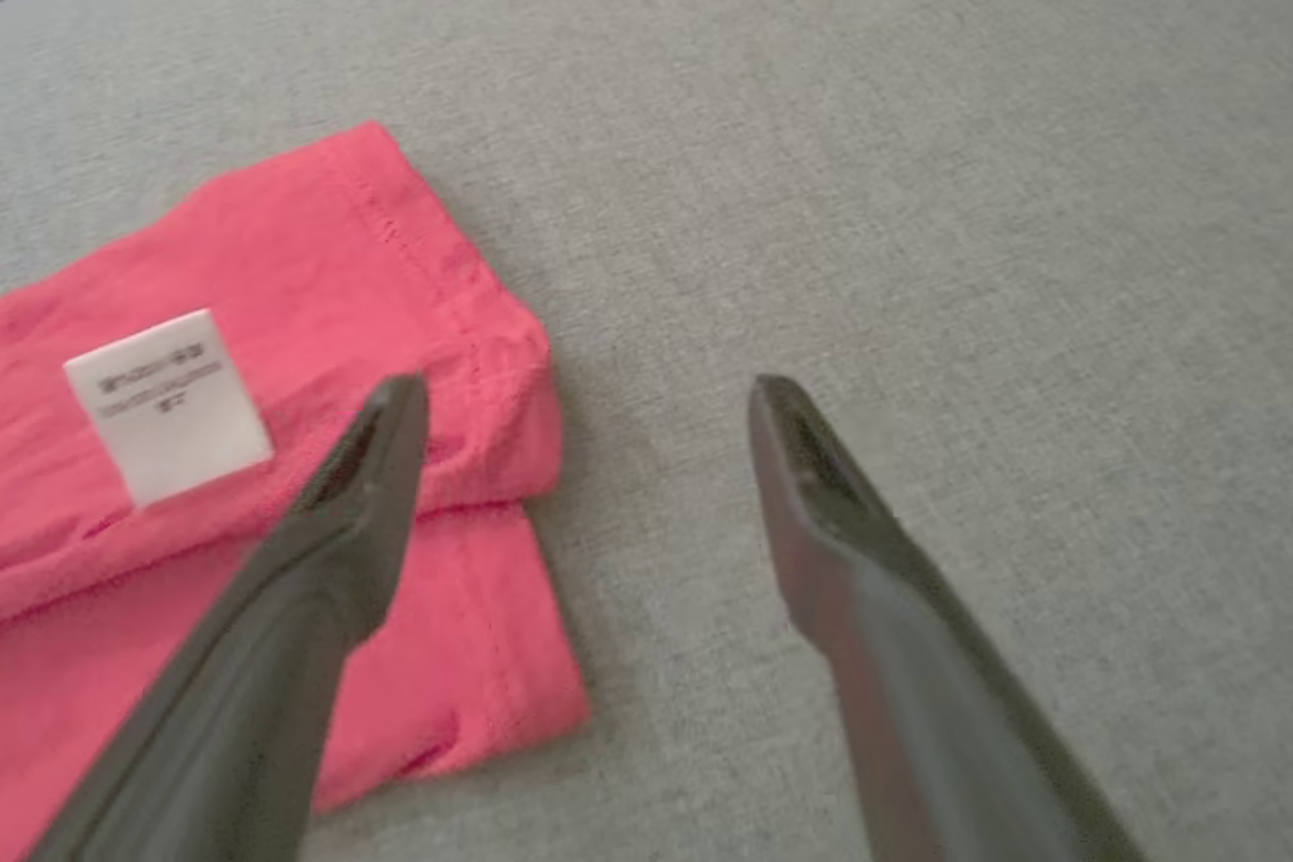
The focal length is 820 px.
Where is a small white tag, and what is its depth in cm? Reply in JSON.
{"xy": [158, 383], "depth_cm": 15.1}
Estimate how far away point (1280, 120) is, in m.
0.210
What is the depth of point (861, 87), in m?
0.231
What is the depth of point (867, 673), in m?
0.071
